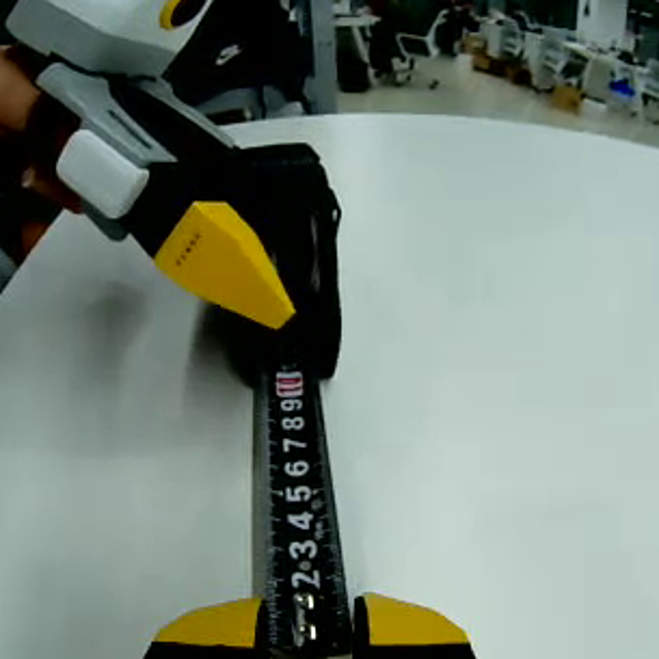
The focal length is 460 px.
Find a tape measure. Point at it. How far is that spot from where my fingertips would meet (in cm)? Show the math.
Where the fingertips would meet: pixel (326, 578), depth ~ 12.5 cm
Tape measure: pixel (299, 556), depth ~ 11.9 cm
Ahead = object depth - fingertip depth = 11.9 - 12.5 = -0.6 cm
Right of the fingertips ~ -0.8 cm
Down from the fingertips ~ -1.0 cm
Straight-line distance = sqrt(ahead**2 + right**2 + down**2) = sqrt((-0.6)**2 + (-0.8)**2 + (-1.0)**2) = 1.4 cm
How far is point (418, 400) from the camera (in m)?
0.186
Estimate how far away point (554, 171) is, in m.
0.355
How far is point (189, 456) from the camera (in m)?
0.170
